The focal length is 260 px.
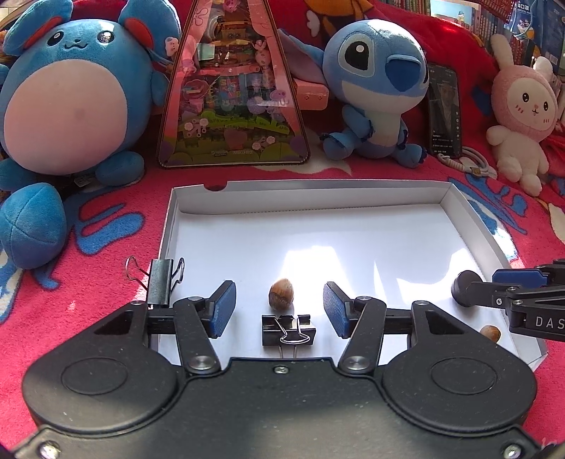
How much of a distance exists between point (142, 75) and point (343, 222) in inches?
10.03

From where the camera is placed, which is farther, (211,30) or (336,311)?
(211,30)

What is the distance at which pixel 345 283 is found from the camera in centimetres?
19.8

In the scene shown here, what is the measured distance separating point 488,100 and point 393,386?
0.580 metres

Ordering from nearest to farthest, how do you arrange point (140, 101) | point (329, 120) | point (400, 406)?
point (400, 406) < point (140, 101) < point (329, 120)

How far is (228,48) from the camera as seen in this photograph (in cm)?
21.8

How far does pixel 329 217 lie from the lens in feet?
0.805

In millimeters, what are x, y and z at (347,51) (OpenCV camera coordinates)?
(72, -186, 237)

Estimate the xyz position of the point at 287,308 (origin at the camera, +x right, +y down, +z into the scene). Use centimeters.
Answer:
(0.4, 5.8, 17.5)

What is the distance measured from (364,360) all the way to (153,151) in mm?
312

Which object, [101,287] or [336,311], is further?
[101,287]

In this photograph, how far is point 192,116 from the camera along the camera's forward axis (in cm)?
26.1

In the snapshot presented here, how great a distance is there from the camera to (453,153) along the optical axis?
37.8 centimetres

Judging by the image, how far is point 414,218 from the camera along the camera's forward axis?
257 mm

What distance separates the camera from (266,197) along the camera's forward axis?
23.2cm

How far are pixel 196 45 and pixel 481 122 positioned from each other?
51.6 centimetres

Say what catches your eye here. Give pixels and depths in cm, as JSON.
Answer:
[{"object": "hazelnut", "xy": [281, 298], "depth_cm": 16.9}, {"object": "white tray", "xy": [318, 192], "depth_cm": 23.9}, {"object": "black binder clip", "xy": [289, 330], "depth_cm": 15.3}]

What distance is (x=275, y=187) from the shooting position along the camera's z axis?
0.228 m
